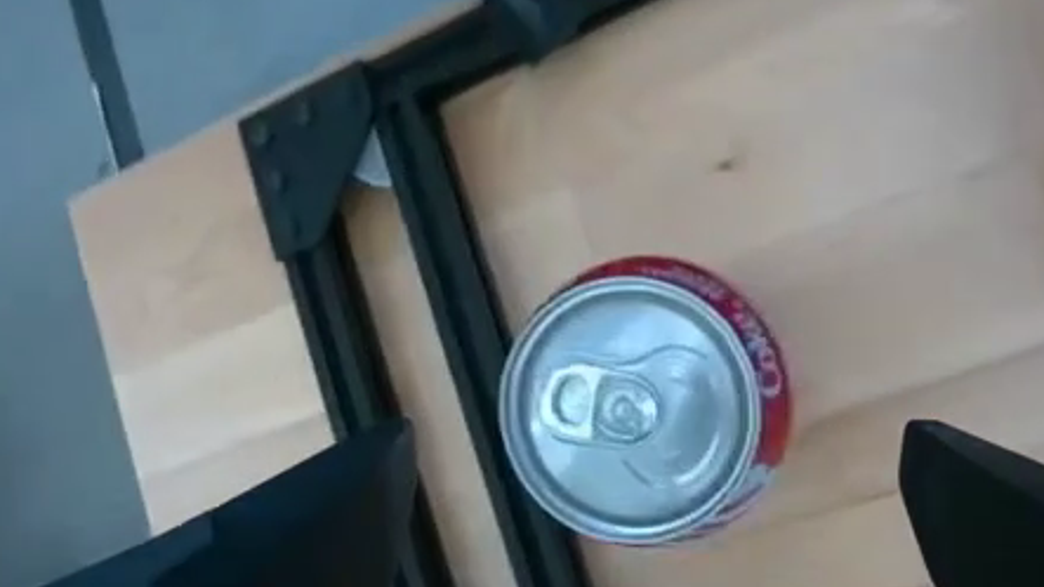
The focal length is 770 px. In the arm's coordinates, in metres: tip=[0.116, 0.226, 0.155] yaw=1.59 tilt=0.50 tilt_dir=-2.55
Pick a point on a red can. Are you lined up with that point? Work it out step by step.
Red can: at (644, 399)
Spot straight below the gripper: (702, 425)
Offset right in the image ≈ -0.012 m
Offset up in the image ≈ 0.005 m
Image right, in the arm's axes = (cos(yaw), sin(yaw)) = (cos(1.59), sin(1.59)) = (-0.019, 1.000)
Image up, in the arm's axes = (-sin(yaw), cos(yaw)) = (-1.000, -0.019)
Move = offset right × image right + offset up × image up = -0.012 × (-0.019, 1.000) + 0.005 × (-1.000, -0.019) = (-0.005, -0.012) m
New position = tip + move = (0.116, 0.226) + (-0.005, -0.012) = (0.111, 0.214) m
Length of the move = √((-0.005)² + (-0.012)²) = 0.013 m
Lined up (within 0.02 m)? 0.013 < 0.02, so yes
